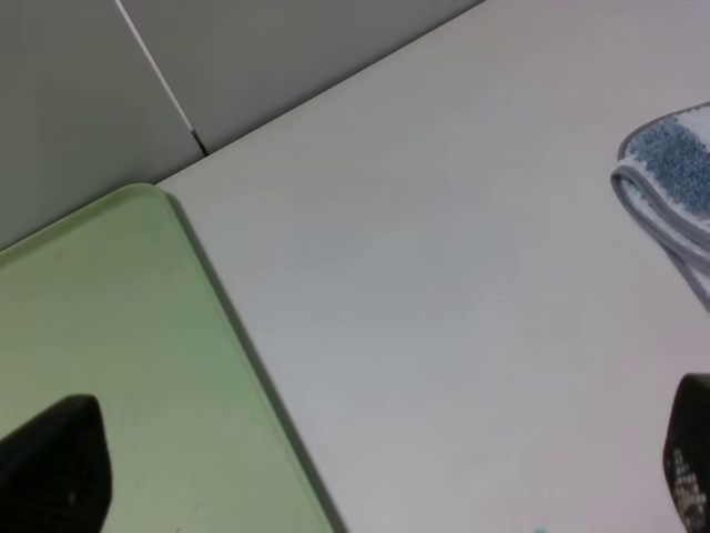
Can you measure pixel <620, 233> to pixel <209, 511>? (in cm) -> 34.0 cm
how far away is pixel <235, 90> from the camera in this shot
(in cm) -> 61.0 cm
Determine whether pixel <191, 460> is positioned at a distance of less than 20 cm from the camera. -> no
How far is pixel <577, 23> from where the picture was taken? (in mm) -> 622 mm
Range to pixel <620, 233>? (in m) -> 0.486 m
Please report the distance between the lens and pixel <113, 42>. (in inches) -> 20.6 in
